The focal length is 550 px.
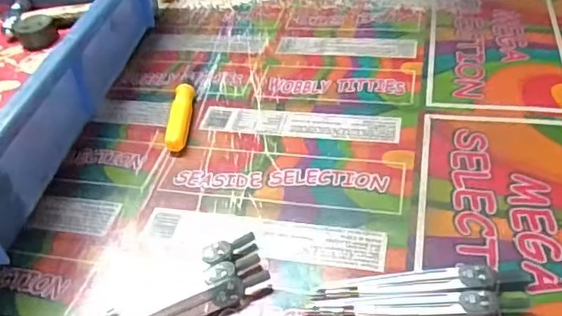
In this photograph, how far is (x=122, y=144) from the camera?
0.425 meters

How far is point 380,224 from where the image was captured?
1.114ft

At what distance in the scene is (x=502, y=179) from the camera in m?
0.356

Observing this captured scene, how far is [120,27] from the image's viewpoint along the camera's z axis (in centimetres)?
47.8

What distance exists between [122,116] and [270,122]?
0.124 metres

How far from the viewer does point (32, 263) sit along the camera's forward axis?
342mm

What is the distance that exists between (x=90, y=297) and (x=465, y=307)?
209mm

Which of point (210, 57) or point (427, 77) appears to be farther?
point (210, 57)

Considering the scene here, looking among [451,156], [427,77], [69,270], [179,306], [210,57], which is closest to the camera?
[179,306]

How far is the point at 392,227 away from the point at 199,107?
195 millimetres

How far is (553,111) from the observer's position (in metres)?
0.399

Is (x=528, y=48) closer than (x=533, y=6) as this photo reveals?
Yes

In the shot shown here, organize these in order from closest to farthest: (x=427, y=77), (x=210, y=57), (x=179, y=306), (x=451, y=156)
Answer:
(x=179, y=306)
(x=451, y=156)
(x=427, y=77)
(x=210, y=57)

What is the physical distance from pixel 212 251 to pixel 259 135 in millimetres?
119

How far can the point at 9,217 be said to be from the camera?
1.114ft

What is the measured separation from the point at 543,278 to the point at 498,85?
0.598ft

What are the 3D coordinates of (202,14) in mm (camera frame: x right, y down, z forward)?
(-82, -151, 575)

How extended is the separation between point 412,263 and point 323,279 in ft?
0.172

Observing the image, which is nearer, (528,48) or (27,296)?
(27,296)

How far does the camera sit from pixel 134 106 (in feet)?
1.510

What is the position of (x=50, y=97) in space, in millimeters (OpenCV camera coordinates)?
(-155, -41, 370)

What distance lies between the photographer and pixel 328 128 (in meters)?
0.414

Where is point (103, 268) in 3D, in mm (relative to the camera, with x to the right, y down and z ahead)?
(-108, 67, 335)
